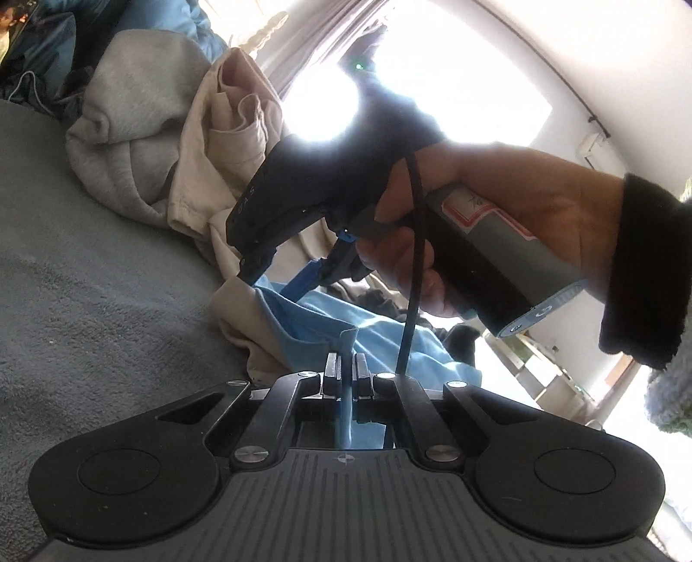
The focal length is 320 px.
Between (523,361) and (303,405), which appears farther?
(523,361)

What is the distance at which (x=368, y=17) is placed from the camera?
1640 mm

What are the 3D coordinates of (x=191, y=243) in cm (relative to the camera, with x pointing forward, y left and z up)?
(28.2, 14.8, 4.1)

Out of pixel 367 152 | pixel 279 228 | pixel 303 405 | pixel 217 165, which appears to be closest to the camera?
pixel 303 405

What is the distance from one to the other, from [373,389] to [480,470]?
0.052 metres

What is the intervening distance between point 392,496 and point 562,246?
11.3 cm

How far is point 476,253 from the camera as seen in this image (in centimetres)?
11.8

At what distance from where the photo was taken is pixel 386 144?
13.9cm

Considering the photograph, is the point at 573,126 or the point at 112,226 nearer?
the point at 112,226

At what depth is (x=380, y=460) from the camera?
0.193 feet

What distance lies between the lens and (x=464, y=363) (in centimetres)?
36.1

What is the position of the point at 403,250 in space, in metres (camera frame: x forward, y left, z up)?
(0.146, -0.025, 0.016)

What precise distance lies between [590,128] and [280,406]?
2992 mm

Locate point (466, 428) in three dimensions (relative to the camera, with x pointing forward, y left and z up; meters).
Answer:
(0.075, -0.031, -0.037)

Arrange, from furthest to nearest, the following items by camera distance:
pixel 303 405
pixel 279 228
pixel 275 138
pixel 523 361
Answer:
pixel 523 361 > pixel 275 138 > pixel 279 228 > pixel 303 405

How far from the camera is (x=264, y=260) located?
0.684ft

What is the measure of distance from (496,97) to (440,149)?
2.612 m

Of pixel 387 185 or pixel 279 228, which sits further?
pixel 279 228

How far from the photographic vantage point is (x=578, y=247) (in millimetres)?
108

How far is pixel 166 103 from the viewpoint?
0.834 ft

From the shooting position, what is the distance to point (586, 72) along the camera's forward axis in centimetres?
150.2

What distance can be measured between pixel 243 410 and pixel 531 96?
9.194 ft

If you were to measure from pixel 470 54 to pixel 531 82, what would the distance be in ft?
1.740
